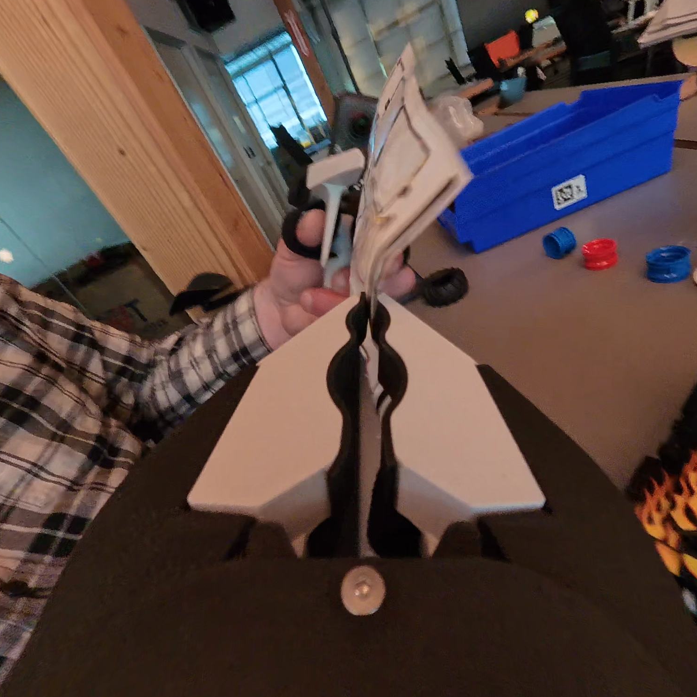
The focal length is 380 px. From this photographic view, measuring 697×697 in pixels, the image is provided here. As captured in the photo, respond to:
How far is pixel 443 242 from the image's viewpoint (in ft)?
1.97

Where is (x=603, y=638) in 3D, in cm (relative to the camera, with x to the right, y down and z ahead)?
(3.1, 3.5, 4.6)

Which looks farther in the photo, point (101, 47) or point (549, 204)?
point (101, 47)

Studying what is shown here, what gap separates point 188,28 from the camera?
15.109 feet

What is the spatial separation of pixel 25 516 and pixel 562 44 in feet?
16.77

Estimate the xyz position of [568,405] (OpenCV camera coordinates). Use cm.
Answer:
(15.9, 4.0, 26.4)

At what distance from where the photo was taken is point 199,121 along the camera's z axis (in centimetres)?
408.0

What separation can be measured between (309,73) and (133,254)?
3385 millimetres

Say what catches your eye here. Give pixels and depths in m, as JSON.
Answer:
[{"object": "grey table", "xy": [549, 343], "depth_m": 0.319}, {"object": "blue plastic bin", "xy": [564, 168], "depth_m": 0.444}]

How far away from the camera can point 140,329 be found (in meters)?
2.68

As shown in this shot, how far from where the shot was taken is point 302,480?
69 mm

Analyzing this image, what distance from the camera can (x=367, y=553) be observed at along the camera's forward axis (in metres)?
0.25

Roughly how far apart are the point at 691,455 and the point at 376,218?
0.520 ft

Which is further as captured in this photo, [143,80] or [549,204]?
[143,80]

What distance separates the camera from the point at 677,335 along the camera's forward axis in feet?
0.87

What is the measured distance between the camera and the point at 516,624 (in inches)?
1.86

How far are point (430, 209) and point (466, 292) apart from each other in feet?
1.20

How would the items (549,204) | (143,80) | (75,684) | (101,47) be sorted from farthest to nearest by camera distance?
(143,80) > (101,47) > (549,204) > (75,684)
